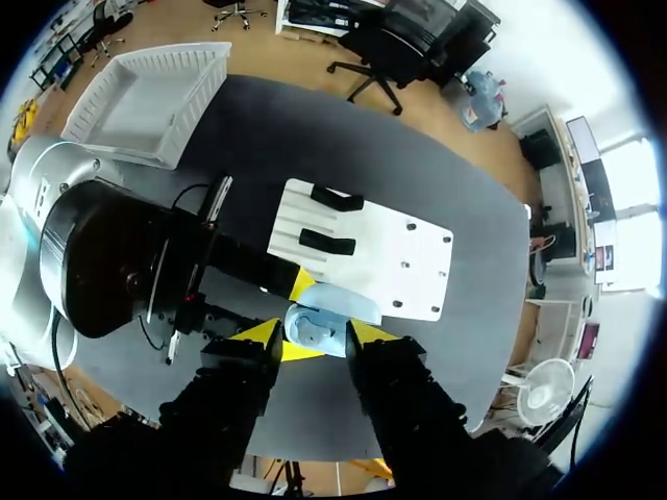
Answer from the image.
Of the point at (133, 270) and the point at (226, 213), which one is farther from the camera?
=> the point at (226, 213)
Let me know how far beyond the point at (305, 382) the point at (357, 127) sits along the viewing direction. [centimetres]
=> 6.3 cm
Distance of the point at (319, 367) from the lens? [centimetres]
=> 28.4 cm
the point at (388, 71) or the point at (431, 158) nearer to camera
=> the point at (431, 158)
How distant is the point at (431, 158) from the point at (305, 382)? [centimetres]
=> 44.6 cm
